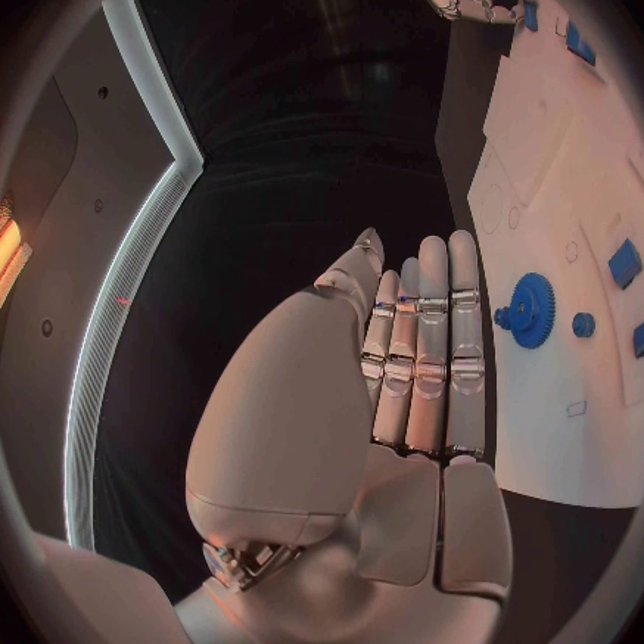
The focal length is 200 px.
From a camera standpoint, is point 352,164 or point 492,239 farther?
point 352,164

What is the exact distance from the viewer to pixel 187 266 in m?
1.03

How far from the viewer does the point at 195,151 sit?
1.40m

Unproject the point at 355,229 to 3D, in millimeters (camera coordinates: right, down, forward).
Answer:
(146, -327, 842)

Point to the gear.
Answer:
[529,308]

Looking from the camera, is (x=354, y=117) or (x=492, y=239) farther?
(x=354, y=117)

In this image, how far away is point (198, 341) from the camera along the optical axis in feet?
2.78

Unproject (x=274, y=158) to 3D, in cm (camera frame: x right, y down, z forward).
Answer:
(-32.9, -88.7, 118.4)

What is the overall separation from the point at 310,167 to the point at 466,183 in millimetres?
995

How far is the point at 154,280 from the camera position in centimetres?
108.3

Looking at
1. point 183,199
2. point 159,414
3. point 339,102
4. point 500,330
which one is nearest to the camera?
point 500,330

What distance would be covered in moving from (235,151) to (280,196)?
0.86 metres

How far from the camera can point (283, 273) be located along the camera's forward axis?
0.85m

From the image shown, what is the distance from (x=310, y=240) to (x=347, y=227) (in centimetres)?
17.1

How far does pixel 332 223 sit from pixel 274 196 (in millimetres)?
403

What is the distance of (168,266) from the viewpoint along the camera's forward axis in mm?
1088

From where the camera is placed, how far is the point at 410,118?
93.9cm

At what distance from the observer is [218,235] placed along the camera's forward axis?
1.05 metres
